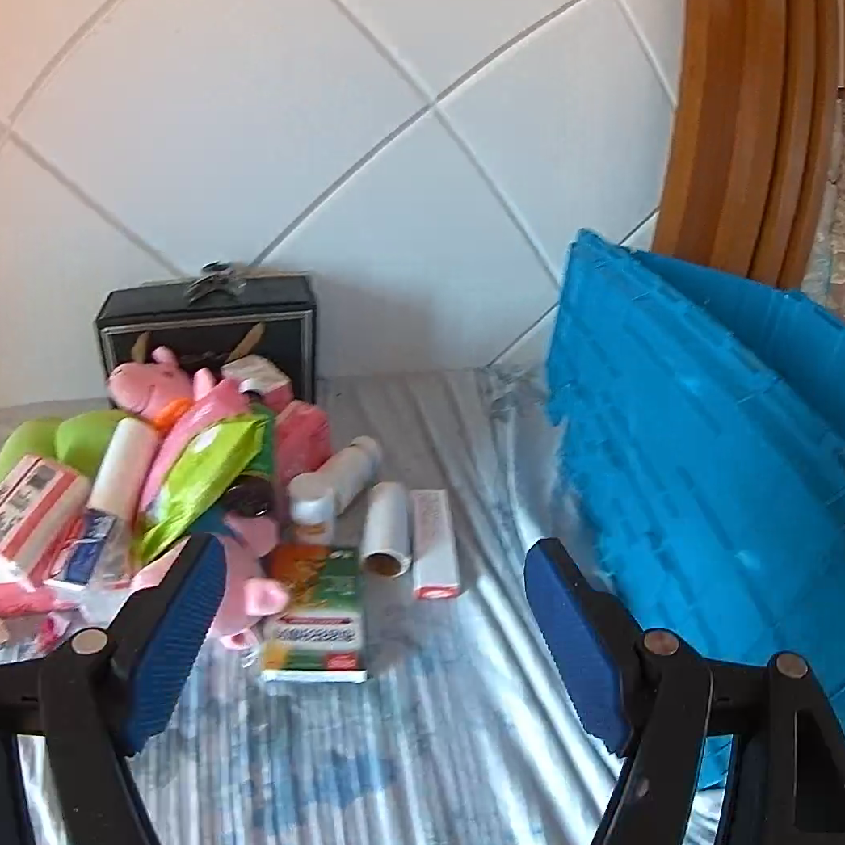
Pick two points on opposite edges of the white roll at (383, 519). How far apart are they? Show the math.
Real size ≈ 10.1 cm
Endpoints: (382, 481), (386, 576)
Apparent size = sqrt((386 - 382)^2 + (576 - 481)^2) = 95 px
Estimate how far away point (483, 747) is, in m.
0.326
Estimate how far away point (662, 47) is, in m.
0.587
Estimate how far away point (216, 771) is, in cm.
29.4
